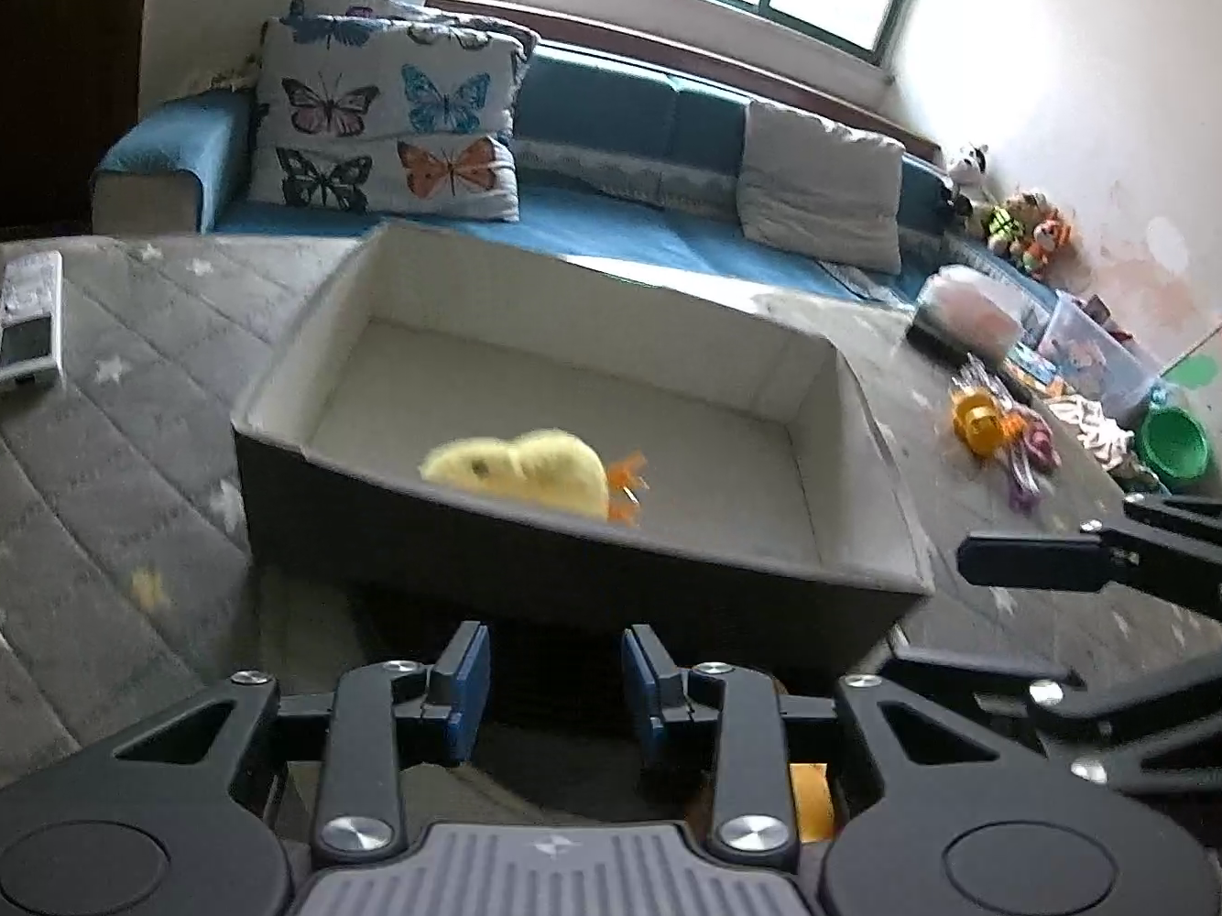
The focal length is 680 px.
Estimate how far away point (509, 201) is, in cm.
145.8
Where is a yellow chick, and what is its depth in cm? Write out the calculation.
Pixel: (521, 472)
Edge pixels: (439, 446), (609, 481)
Span in pixels = √((609 − 439)² + (481 − 446)²) = 174 px
Real span ≈ 6.8 cm
Depth = focal length × real span ÷ span in pixels = 680 × 6.8 ÷ 174 = 26.6 cm
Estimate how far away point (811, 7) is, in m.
2.303
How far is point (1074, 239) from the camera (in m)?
1.728
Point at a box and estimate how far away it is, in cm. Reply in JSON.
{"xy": [553, 563], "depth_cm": 24.1}
